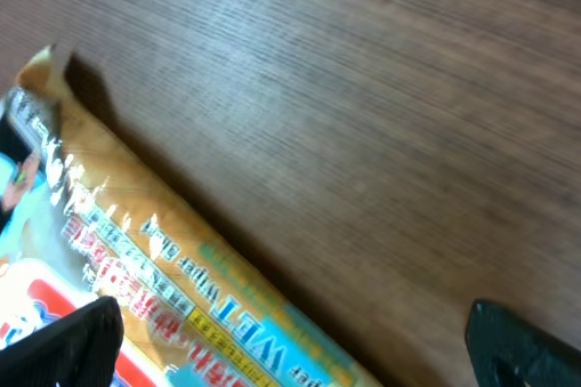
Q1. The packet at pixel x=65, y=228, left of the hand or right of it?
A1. left

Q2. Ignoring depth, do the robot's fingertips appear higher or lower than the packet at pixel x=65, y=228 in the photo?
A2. lower

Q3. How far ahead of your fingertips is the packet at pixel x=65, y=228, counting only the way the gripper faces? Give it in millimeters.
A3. approx. 20 mm

